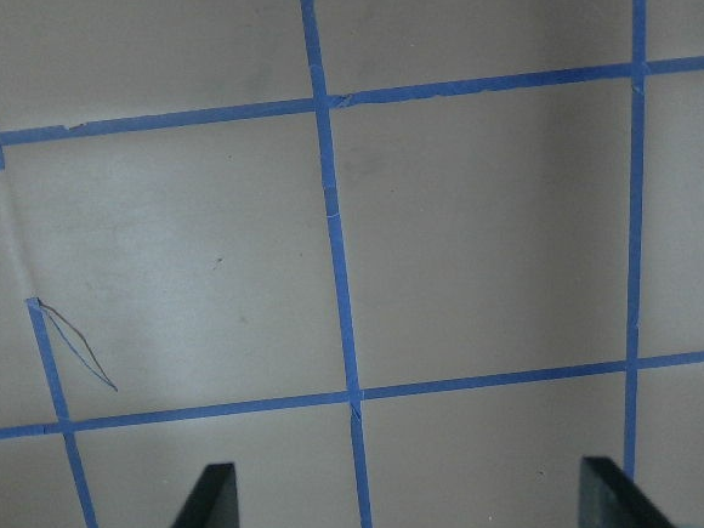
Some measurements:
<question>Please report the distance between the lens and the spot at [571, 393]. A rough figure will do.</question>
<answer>The depth is 0.48 metres.</answer>
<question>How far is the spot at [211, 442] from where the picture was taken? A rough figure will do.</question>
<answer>Looks like 0.49 metres.</answer>
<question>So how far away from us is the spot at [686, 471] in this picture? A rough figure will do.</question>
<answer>It's about 0.50 metres away.</answer>
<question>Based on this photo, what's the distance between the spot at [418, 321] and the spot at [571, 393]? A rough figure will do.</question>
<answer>I'd say 0.15 metres.</answer>
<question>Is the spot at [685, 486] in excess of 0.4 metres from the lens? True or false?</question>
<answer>True</answer>
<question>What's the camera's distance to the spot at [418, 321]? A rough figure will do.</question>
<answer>Somewhere near 0.46 metres.</answer>
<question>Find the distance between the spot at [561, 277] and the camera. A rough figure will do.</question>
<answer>The spot at [561, 277] sits about 0.46 metres away.</answer>
